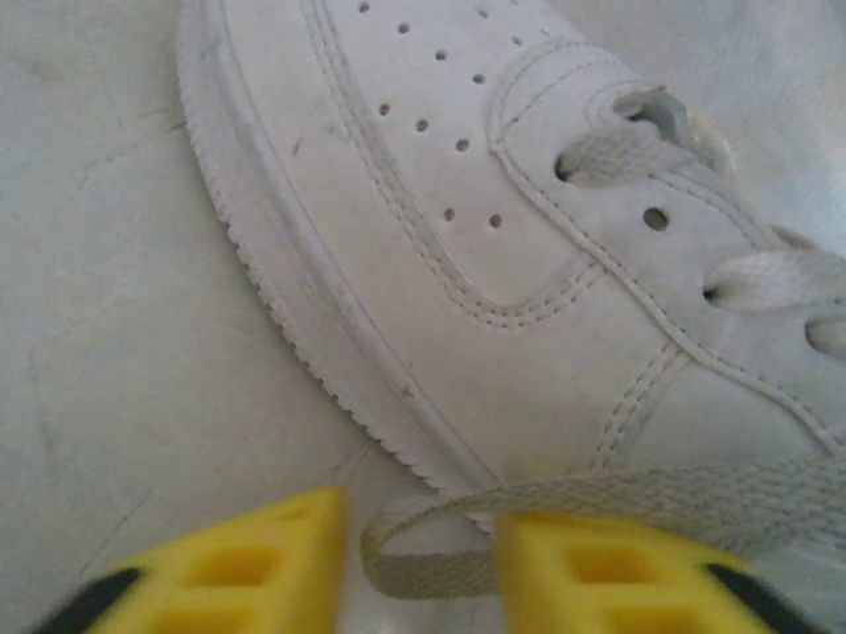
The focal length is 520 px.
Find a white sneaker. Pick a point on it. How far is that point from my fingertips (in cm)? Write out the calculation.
Where the fingertips would meet: pixel (420, 514), depth ~ 9.3 cm
White sneaker: pixel (483, 227), depth ~ 7.4 cm
Ahead = object depth - fingertip depth = 7.4 - 9.3 = -1.9 cm
Right of the fingertips ~ 0.9 cm
Down from the fingertips ~ -4.8 cm
Straight-line distance = sqrt(ahead**2 + right**2 + down**2) = sqrt((-1.9)**2 + 0.9**2 + (-4.8)**2) = 5.2 cm
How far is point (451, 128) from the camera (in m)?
0.07
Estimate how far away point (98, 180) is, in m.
0.10
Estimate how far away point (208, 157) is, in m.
0.10
